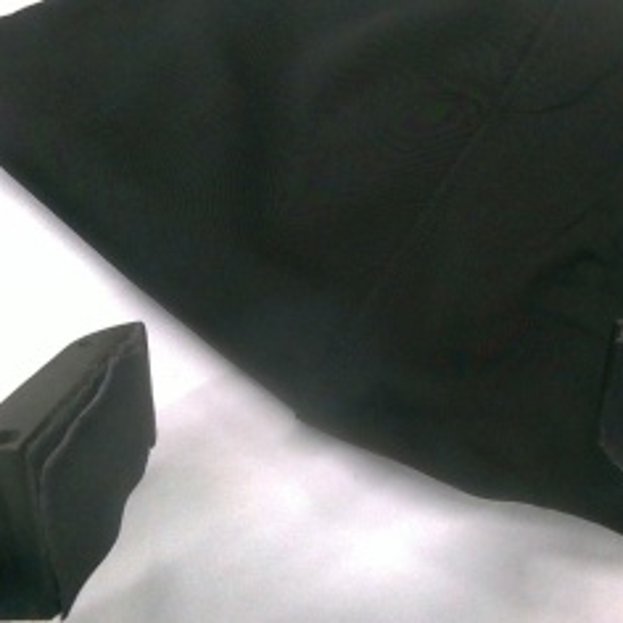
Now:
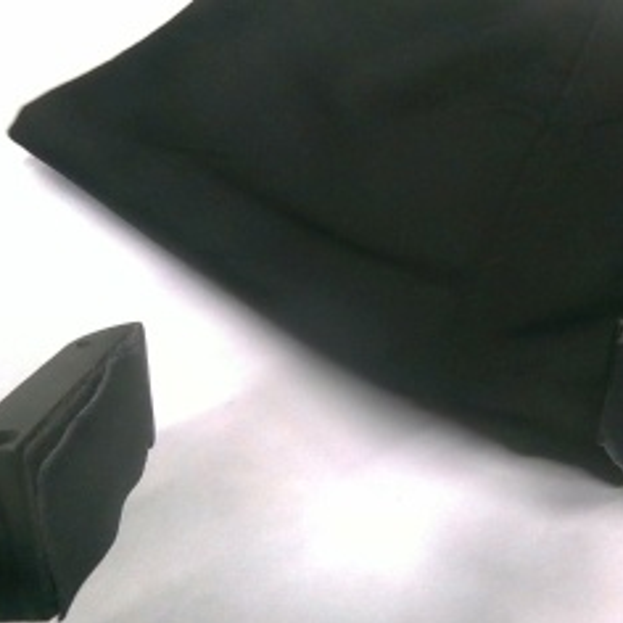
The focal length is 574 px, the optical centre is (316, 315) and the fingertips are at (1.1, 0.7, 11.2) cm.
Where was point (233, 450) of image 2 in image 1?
[191, 448]
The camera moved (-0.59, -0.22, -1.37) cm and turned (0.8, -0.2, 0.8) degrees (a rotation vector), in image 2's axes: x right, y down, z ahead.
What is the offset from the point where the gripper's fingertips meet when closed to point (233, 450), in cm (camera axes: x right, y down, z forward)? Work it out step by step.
Match in image 1: (191, 448)
Lens distortion: small
With the camera's turn undone = (191, 448) rotated by (-0.8, 0.2, -0.8) degrees = (195, 458)
Parallax in x = 195 - 233 = -38 px
Pixels from centre = 195 - 316 = -121 px
Depth = (focal length * move right - pixels from centre * move ahead) / parallax = (574 * (-0.59) - (-121) * (-1.37)) / (-38) = (-338.66 - 165.77) / (-38) = -504.43 / (-38) = 13.3 cm
Right of the camera = (x - centre x) * depth / focal length = (233 - 316) * 13.3 / 574 = -1.9 cm
Down from the camera = (y - centre y) * depth / focal length = (450 - 315) * 13.3 / 574 = 3.1 cm
Offset = (right, down, depth) - fingertips = (-1.9, 3.1, 13.3) - (1.1, 0.7, 11.2) = (-3.0, 2.4, 2.1) cm
Would closing now pinch that exact spot? no
